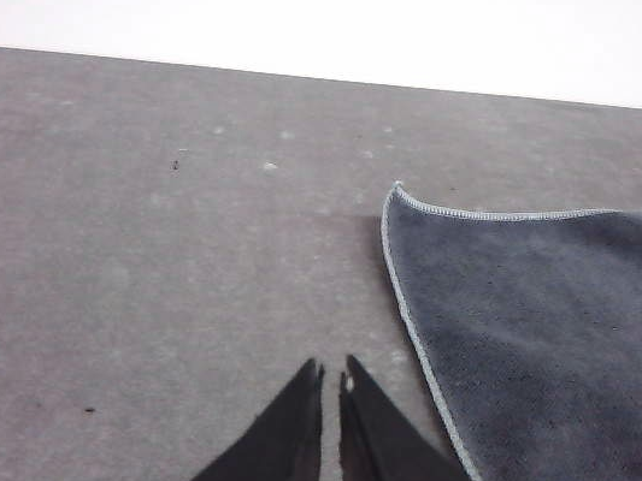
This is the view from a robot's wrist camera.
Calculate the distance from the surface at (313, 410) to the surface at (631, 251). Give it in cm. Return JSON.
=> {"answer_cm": 40.4}
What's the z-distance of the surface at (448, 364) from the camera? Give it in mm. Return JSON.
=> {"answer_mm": 290}
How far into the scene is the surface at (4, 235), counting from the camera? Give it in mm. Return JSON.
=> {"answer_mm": 345}
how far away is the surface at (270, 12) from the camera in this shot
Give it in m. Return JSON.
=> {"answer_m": 0.665}
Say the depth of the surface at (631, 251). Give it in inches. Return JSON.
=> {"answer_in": 16.7}
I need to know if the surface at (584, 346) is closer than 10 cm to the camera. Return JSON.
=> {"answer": false}
